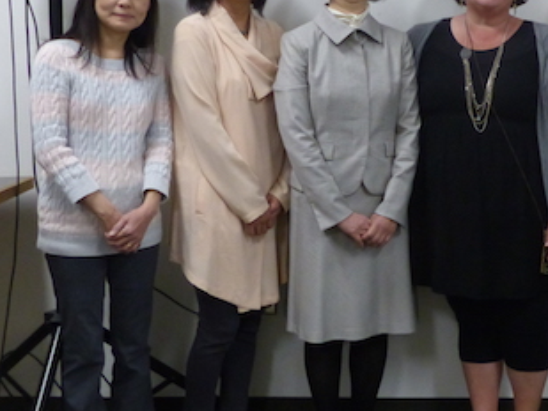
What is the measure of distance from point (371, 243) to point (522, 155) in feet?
1.54

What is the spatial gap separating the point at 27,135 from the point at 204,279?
2.70 feet

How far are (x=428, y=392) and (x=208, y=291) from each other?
0.89 meters

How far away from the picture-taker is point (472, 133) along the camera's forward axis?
1952 mm

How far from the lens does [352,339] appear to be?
201 centimetres

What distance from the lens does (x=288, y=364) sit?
248cm

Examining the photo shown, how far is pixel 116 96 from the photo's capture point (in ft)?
6.36

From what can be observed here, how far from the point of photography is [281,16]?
2.29 metres

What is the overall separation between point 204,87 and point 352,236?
55cm

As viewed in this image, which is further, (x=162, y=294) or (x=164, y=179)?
(x=162, y=294)

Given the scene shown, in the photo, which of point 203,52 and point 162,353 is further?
point 162,353

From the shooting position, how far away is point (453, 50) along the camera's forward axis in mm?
1982

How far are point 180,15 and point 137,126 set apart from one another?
0.52 m

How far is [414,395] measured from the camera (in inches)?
96.9

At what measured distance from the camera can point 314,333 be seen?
203cm

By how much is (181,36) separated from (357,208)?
0.65m

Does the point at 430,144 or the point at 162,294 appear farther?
the point at 162,294

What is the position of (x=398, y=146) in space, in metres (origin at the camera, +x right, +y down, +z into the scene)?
(0.34, -0.16, 1.99)

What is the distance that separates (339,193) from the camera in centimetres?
195

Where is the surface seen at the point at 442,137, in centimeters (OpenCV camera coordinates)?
(46, -18, 199)

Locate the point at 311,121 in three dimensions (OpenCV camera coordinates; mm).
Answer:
(100, -223, 1966)
